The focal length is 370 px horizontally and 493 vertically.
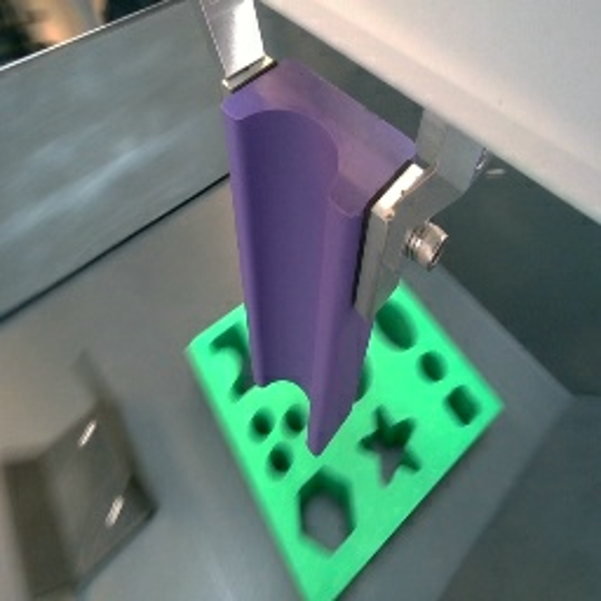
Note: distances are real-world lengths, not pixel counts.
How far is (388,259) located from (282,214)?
58 mm

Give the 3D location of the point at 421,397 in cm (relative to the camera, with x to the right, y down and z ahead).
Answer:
(12.6, 7.2, 36.0)

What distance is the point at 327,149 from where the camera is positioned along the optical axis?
0.127 m

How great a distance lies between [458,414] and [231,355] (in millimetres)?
245

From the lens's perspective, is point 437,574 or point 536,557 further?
point 437,574

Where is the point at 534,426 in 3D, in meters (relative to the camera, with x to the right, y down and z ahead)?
(0.262, 0.103, 0.395)

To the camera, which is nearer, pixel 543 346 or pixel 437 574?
pixel 437 574

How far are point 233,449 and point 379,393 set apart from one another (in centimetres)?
16.0

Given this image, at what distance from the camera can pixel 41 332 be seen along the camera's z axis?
464 millimetres

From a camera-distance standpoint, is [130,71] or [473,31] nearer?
[473,31]

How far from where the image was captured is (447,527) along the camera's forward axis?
0.352 metres

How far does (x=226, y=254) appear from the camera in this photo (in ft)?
1.696

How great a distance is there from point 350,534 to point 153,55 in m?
0.546

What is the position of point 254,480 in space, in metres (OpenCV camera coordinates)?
(-0.035, 0.121, 0.327)

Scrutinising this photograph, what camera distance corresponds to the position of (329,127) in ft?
0.414

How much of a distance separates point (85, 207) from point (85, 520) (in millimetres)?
311

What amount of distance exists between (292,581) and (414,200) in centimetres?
31.8

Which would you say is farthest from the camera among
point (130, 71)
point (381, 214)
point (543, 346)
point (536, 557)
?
point (130, 71)

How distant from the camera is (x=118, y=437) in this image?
0.343 meters

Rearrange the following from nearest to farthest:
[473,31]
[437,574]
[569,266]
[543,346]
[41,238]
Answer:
[473,31] < [437,574] < [569,266] < [543,346] < [41,238]

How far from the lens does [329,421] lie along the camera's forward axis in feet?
0.661

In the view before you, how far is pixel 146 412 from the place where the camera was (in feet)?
1.353

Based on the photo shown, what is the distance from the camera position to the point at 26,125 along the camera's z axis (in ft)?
1.562
